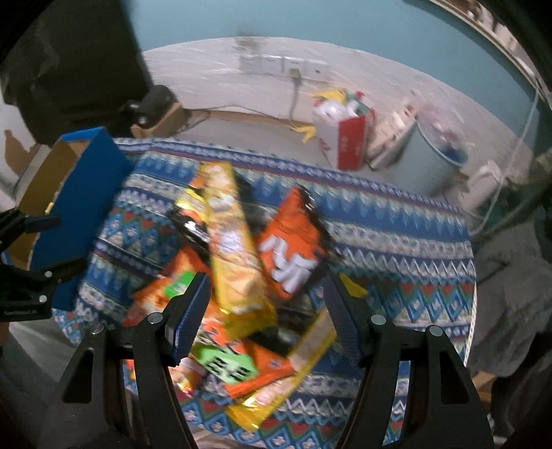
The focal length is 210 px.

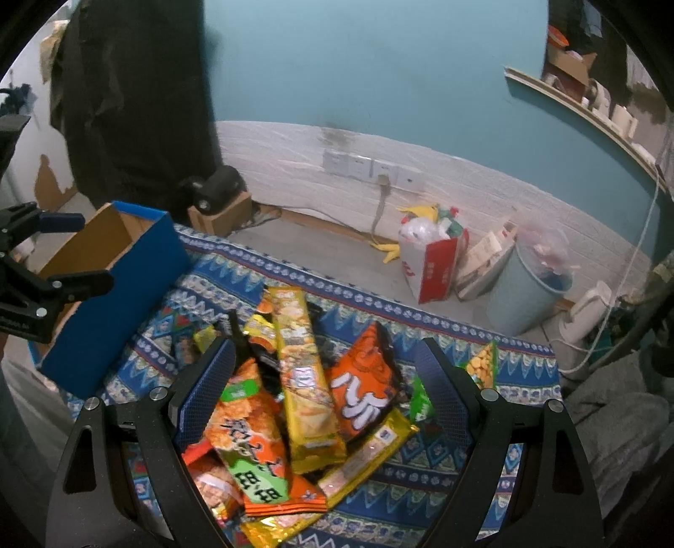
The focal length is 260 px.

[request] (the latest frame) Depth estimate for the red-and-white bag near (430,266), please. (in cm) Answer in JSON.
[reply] {"result_cm": 68.5}
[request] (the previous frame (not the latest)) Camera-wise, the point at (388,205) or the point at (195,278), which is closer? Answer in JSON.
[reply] {"result": "point at (195,278)"}
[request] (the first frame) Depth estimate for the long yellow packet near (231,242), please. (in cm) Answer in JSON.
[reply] {"result_cm": 19.6}
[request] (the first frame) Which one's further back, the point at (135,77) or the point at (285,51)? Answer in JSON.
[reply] {"result": "point at (135,77)"}
